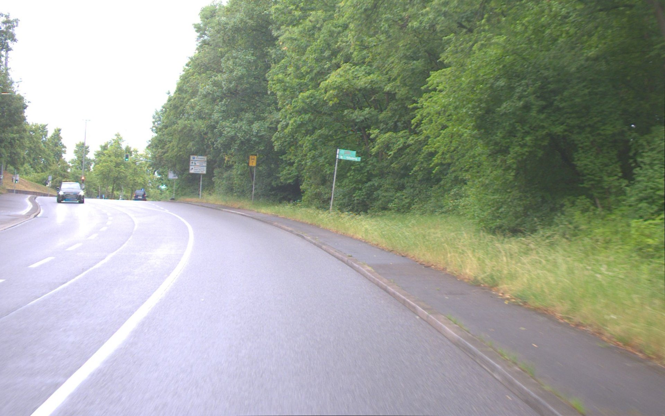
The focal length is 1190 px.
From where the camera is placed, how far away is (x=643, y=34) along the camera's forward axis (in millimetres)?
24124

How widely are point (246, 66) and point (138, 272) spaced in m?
51.9

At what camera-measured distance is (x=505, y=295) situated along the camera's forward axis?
1598 centimetres

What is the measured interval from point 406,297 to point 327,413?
7.90 m

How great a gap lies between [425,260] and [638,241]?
4.86 m

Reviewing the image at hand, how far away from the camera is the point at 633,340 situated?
10.7m

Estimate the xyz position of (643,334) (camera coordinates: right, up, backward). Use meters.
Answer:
(2.83, -1.18, -10.74)

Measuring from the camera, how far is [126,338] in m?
12.0

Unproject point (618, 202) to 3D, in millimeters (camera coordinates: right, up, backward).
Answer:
(5760, 23, -23690)

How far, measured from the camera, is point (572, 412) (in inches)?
303

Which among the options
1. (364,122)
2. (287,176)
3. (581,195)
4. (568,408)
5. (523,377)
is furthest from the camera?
(287,176)

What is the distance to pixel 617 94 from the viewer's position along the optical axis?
23.9 meters

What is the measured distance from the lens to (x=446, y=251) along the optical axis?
22017mm

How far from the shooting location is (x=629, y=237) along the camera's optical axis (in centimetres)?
2040

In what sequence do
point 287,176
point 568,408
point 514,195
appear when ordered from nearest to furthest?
point 568,408 → point 514,195 → point 287,176

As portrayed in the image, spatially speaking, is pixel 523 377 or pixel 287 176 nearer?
pixel 523 377

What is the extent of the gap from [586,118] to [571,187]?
4296mm

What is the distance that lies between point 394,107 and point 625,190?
84.6 ft

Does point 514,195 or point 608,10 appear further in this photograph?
point 514,195

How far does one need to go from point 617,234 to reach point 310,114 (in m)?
32.5

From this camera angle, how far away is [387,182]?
4710cm

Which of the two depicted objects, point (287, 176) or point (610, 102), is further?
point (287, 176)

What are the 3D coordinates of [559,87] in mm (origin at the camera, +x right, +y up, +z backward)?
(4594, 2312, -23795)
